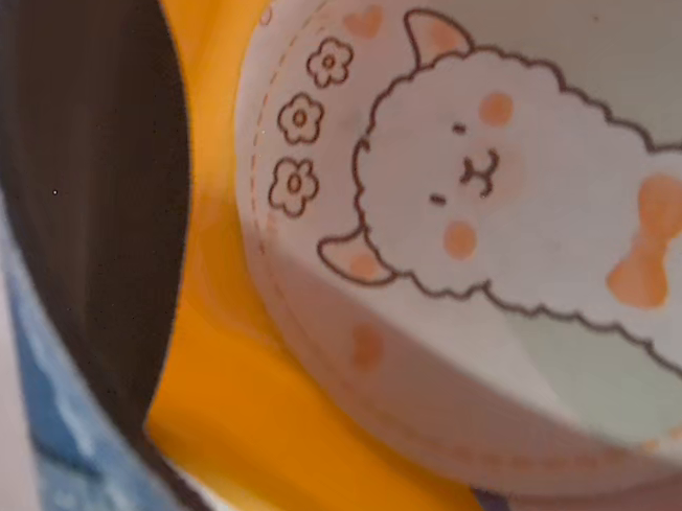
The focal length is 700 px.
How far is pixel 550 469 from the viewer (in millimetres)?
254

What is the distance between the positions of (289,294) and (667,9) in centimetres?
15.0

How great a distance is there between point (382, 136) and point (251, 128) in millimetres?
53

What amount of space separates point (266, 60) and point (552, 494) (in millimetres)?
168

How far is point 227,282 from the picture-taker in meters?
0.29

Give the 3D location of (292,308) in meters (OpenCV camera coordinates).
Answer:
(-0.021, 0.018, 0.280)

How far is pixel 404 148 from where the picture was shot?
0.881 ft

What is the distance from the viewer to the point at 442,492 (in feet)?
0.83

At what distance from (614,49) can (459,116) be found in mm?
49

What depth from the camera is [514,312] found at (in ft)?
0.84

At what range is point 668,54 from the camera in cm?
24.9

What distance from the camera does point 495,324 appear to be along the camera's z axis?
0.844 ft

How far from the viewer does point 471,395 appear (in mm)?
260

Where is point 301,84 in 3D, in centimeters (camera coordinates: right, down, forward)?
(-1.6, -6.4, 28.3)

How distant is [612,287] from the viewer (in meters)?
0.25

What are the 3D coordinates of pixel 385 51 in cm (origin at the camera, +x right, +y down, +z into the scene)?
(1.5, -7.2, 27.4)
